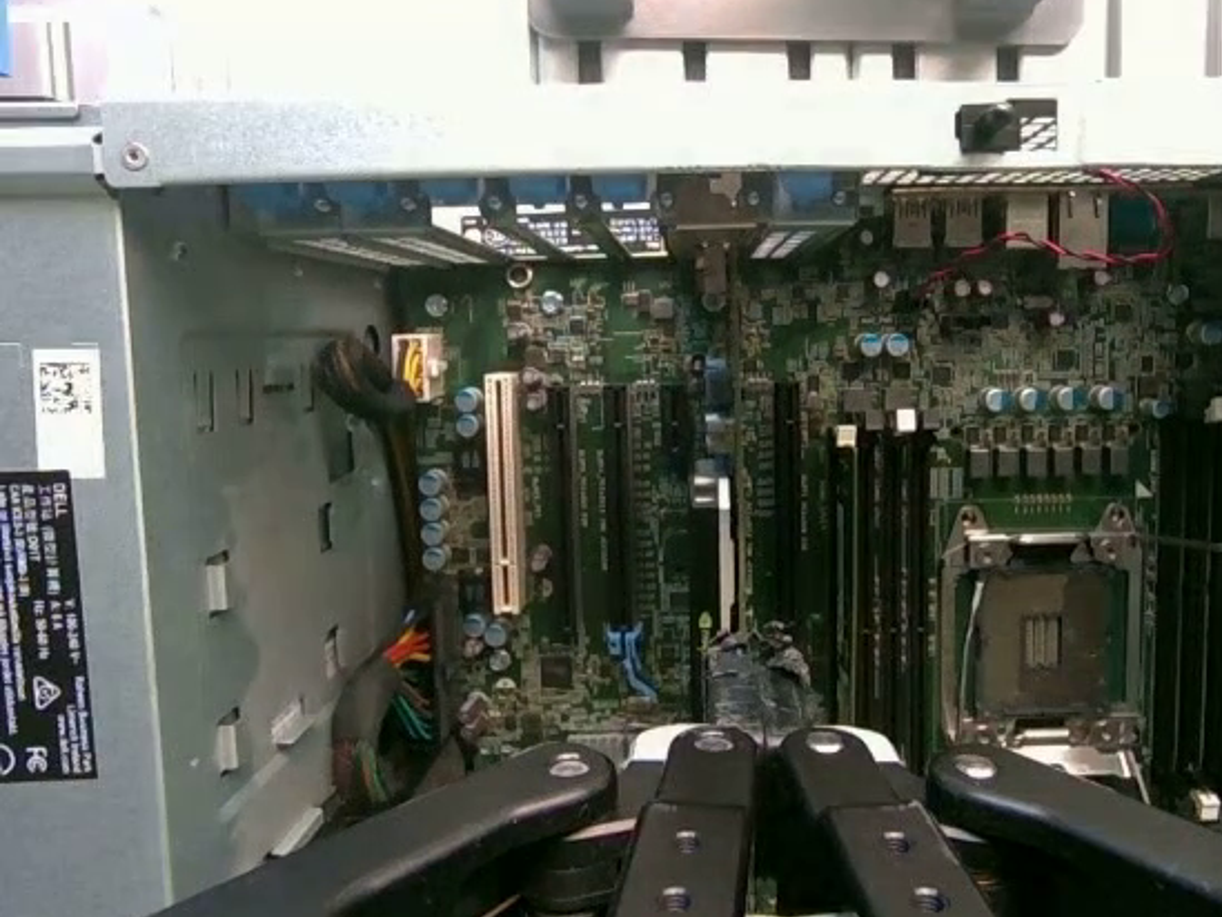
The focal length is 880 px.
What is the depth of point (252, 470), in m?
0.22
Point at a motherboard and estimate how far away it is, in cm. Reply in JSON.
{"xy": [862, 468], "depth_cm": 31.8}
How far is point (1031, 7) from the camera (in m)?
0.32
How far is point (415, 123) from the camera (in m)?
0.17
